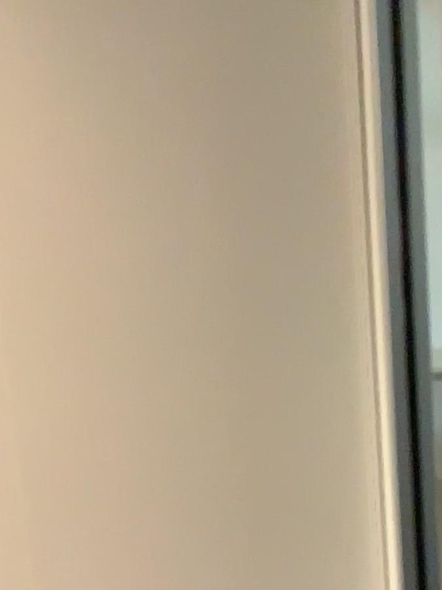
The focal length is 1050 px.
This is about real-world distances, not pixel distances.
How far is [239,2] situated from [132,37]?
0.22m

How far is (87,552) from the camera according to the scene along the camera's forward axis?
210 cm

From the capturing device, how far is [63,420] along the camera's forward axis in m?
2.08

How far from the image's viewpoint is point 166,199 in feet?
6.80

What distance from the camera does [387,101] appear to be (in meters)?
2.02

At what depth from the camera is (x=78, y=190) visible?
6.75 ft

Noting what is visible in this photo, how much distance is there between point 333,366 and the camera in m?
2.14

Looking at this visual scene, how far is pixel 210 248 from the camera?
209 cm

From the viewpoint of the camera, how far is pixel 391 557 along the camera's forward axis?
2.16 meters

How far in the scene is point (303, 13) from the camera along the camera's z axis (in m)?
2.08

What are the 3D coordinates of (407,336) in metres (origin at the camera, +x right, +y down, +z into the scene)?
(0.37, 0.08, 2.07)

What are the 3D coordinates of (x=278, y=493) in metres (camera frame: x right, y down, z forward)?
(0.12, 0.41, 2.14)

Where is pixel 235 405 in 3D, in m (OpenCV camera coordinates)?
(0.03, 0.22, 2.12)
